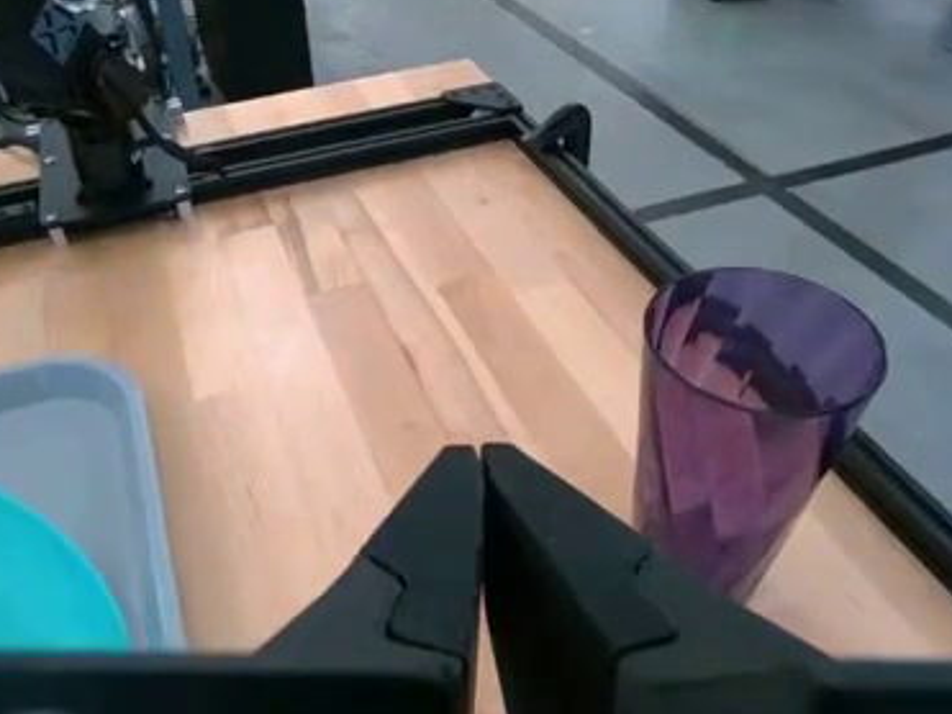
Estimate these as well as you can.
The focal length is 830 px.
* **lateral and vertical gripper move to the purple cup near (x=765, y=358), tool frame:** Right: 15.9 centimeters / down: 7.6 centimeters.
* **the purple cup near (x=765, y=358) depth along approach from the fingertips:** 25.6 centimeters.
